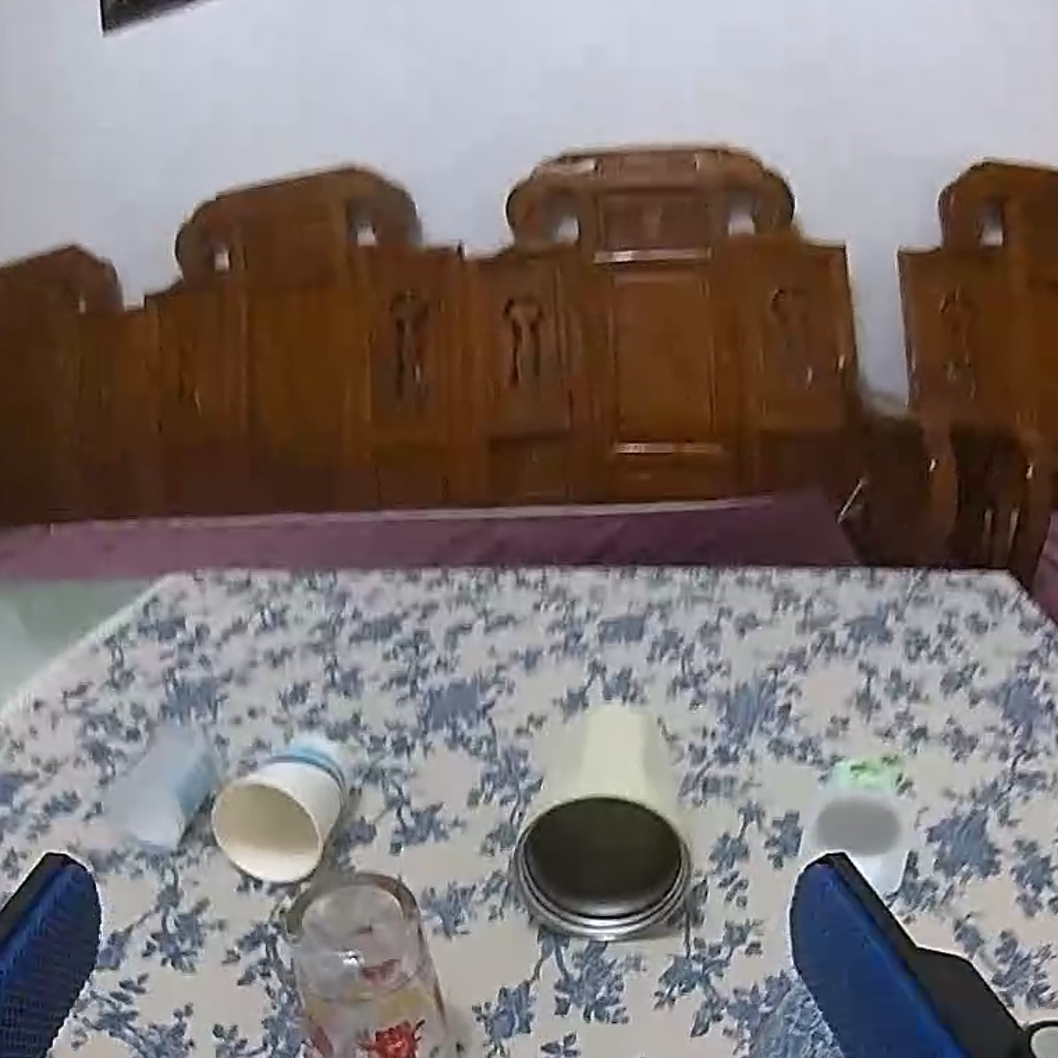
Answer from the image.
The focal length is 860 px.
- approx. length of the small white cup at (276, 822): 9 centimetres.
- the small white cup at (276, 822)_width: 7 centimetres.
